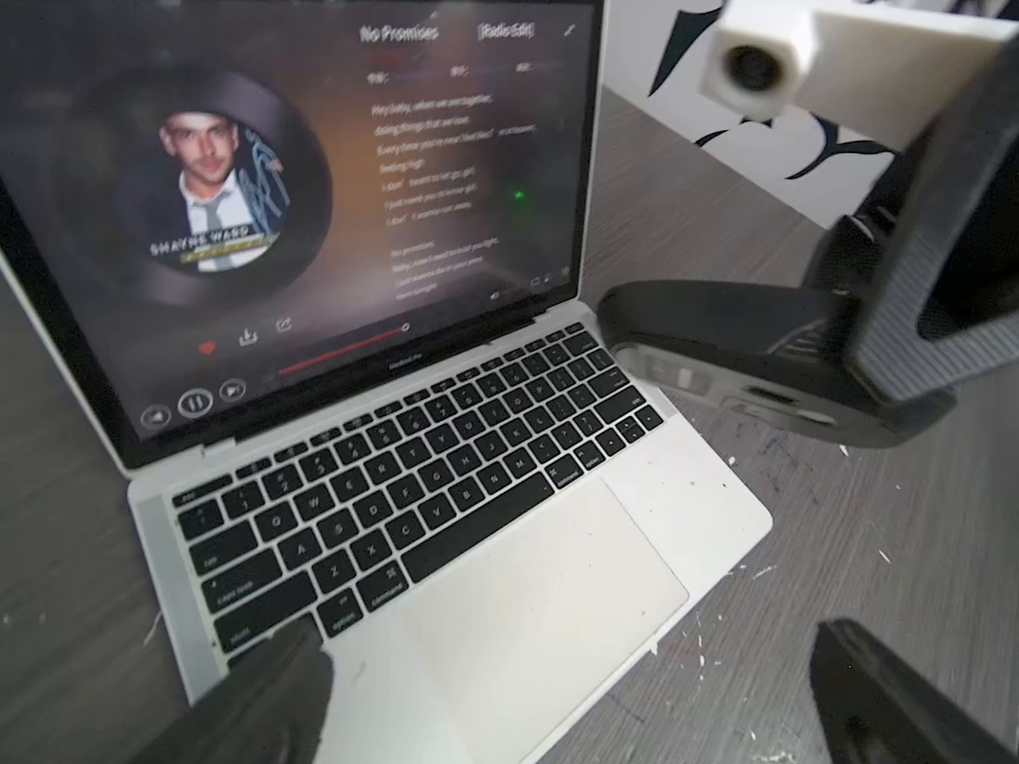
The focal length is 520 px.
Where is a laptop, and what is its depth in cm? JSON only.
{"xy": [268, 161], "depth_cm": 24.3}
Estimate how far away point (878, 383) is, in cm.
11.5
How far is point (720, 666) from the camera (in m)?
0.288
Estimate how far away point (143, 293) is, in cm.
23.1
